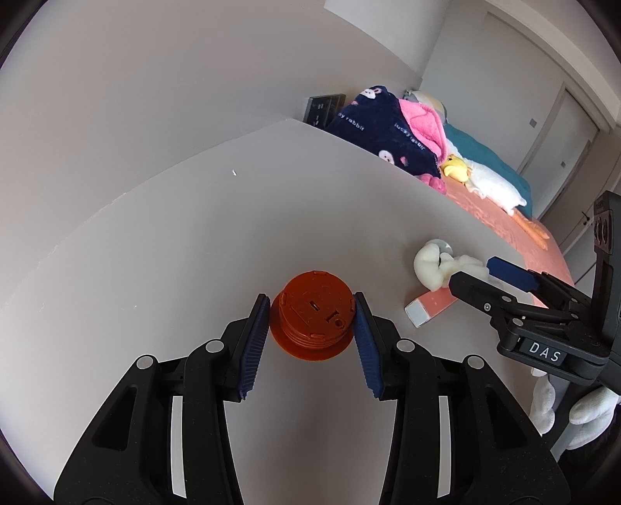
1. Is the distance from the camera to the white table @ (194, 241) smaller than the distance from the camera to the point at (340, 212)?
yes
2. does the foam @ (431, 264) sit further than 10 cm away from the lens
yes
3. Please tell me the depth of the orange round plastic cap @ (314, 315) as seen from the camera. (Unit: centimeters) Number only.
10.1
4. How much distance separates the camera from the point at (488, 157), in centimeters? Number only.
133.9
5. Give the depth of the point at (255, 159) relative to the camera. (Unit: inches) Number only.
10.3
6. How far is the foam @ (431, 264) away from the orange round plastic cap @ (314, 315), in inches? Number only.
4.3
